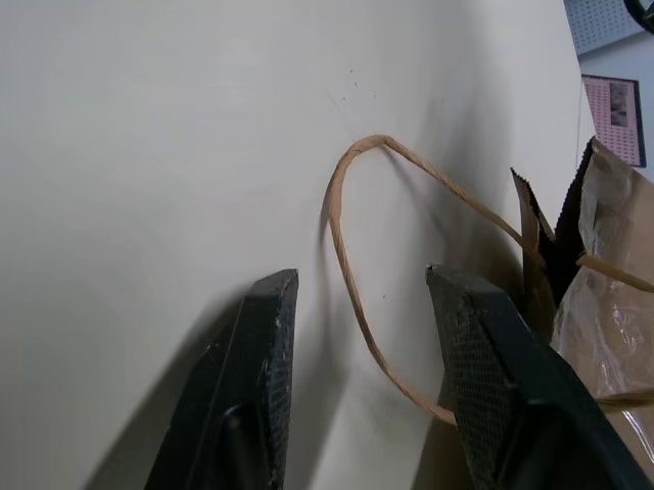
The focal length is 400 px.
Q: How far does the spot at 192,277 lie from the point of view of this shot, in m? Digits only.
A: 0.09
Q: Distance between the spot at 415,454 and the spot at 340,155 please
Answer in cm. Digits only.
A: 10
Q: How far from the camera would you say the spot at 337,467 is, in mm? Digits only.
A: 111
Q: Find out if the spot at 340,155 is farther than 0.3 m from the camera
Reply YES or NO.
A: NO
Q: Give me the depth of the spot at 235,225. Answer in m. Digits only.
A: 0.10
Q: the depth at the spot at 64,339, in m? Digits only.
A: 0.07
